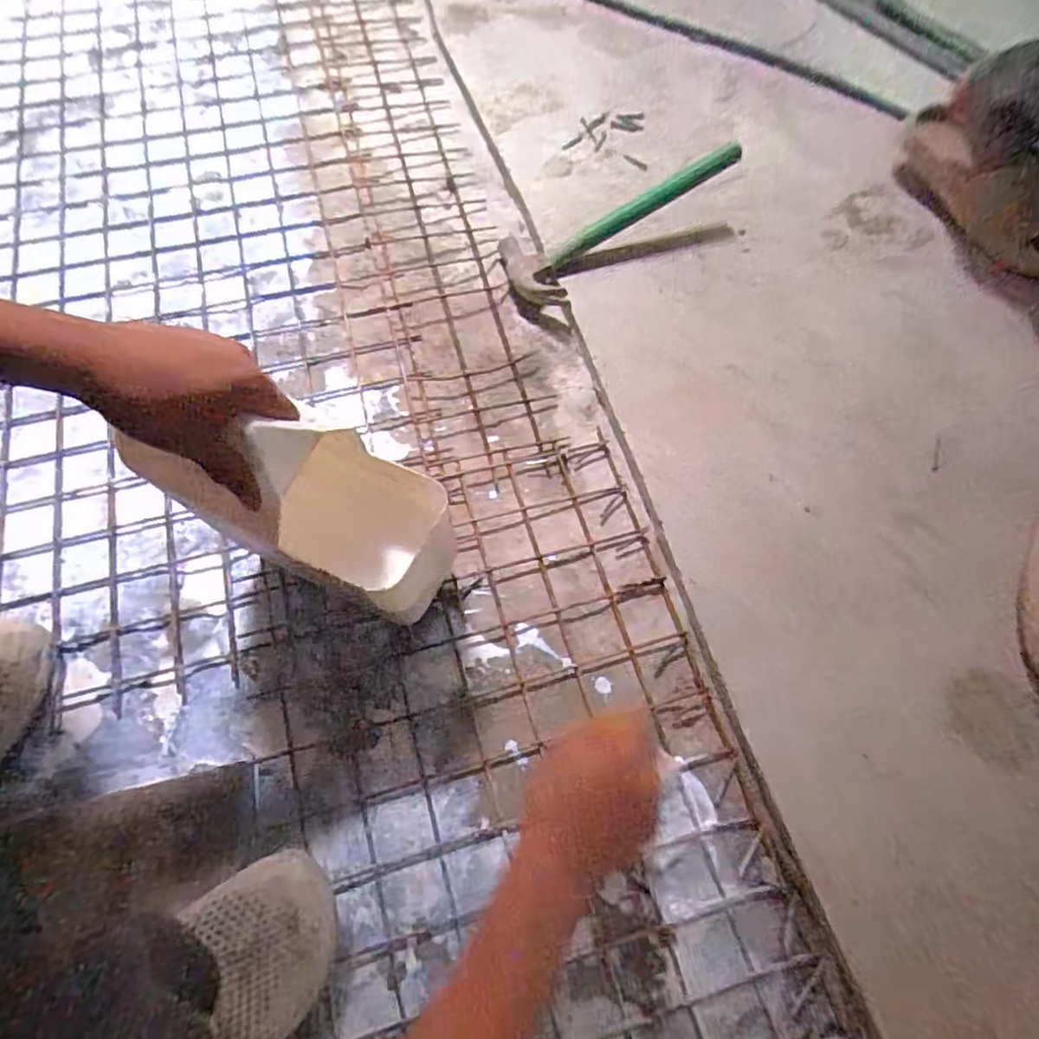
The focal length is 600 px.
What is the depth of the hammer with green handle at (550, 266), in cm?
73.6
